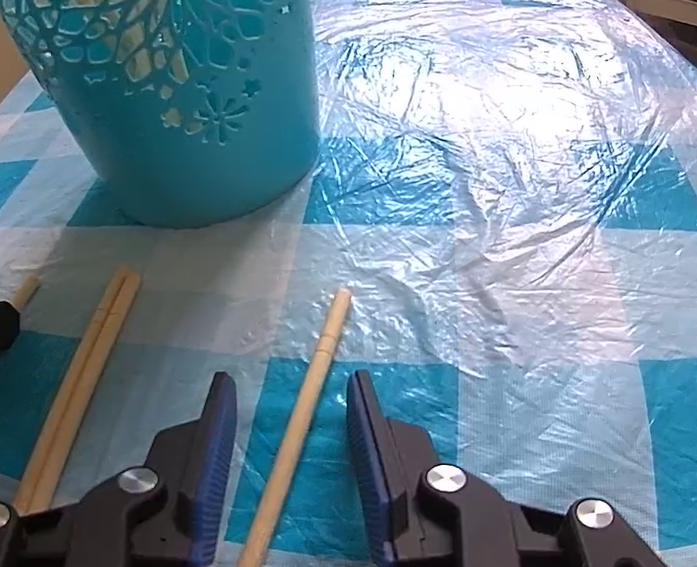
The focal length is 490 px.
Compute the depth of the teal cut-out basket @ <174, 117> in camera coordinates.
approximately 14.4 cm
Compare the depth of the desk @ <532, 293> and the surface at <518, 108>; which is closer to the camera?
the desk @ <532, 293>
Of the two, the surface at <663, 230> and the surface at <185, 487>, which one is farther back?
the surface at <663, 230>
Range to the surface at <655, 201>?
approximately 16.7 cm
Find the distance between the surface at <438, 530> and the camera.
approximately 7.2 cm
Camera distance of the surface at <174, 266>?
approximately 17.1 cm
